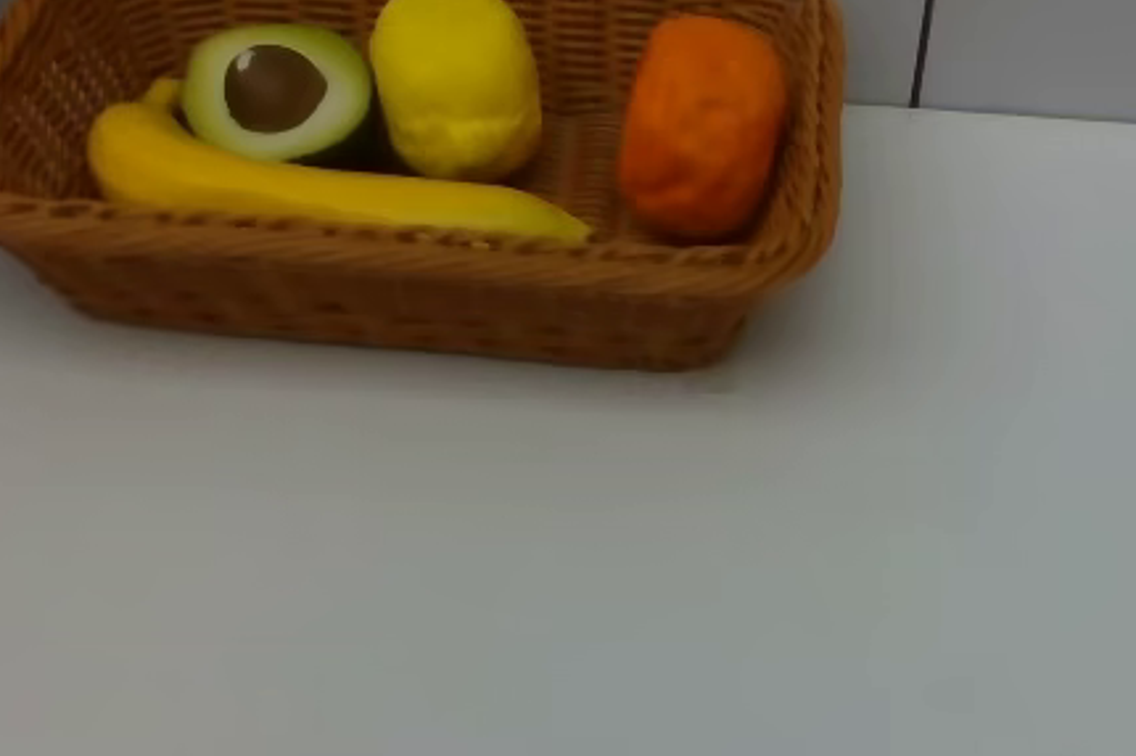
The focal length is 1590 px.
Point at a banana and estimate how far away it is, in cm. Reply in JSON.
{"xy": [149, 162], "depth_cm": 54.2}
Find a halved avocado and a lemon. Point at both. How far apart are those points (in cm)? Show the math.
Halved avocado: at (273, 91), depth ≈ 55.8 cm
Lemon: at (447, 48), depth ≈ 55.1 cm
Difference across the image ≈ 6.3 cm
Depth difference = 55.8 - 55.1 = 0.7 cm
Distance = sqrt(difference across the image^2 + depth difference^2) = sqrt(6.3^2 + 0.7^2) = 6.3 cm
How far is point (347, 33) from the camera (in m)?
0.628
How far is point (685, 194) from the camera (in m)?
0.548
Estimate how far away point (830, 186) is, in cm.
52.3
